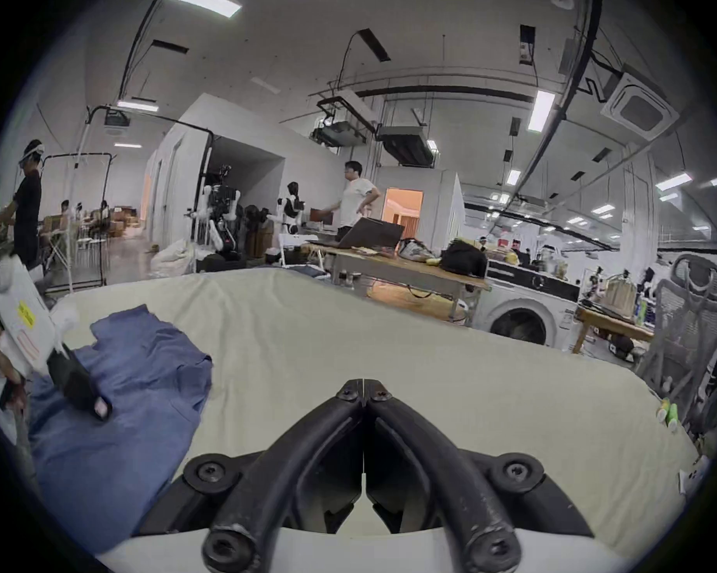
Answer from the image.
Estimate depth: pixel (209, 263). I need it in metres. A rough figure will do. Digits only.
2.2
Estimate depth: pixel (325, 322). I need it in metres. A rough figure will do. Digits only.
0.6
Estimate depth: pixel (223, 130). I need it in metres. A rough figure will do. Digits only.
2.9
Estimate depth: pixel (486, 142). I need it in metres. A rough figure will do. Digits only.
5.4
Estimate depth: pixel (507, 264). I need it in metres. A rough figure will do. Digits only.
1.0
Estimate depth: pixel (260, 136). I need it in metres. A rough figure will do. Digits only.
3.6
